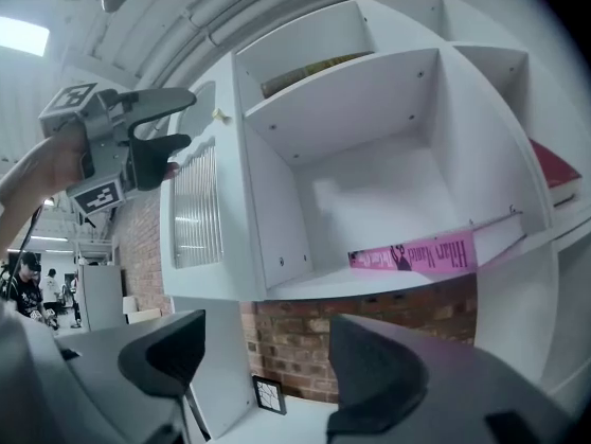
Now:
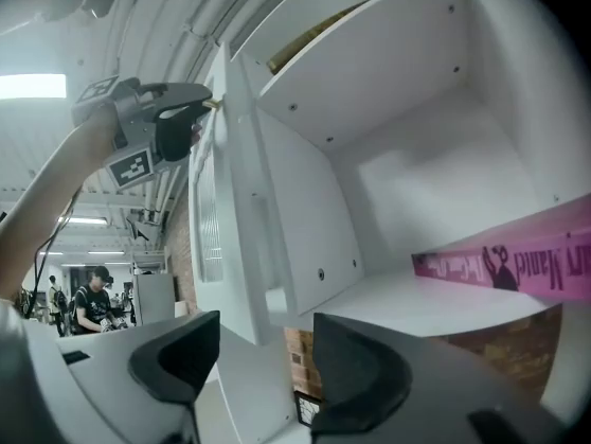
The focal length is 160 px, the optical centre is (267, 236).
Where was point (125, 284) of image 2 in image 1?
[67, 276]
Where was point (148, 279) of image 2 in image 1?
[95, 270]
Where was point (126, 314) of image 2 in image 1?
[68, 309]
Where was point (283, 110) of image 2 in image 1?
[264, 128]
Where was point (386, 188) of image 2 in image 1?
[334, 201]
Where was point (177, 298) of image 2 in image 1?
[124, 292]
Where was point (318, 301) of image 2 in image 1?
[277, 281]
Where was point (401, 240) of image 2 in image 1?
[343, 242]
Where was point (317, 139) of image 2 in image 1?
[286, 154]
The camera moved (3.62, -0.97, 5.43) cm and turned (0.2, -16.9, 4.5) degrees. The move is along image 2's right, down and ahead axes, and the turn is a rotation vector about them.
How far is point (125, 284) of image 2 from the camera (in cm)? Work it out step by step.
In image 1: (67, 276)
Lens distortion: too large to triangulate
Estimated depth ≈ 359.7 cm
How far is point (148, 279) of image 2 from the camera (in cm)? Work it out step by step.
In image 1: (95, 270)
Lens distortion: too large to triangulate
Estimated depth ≈ 188.4 cm
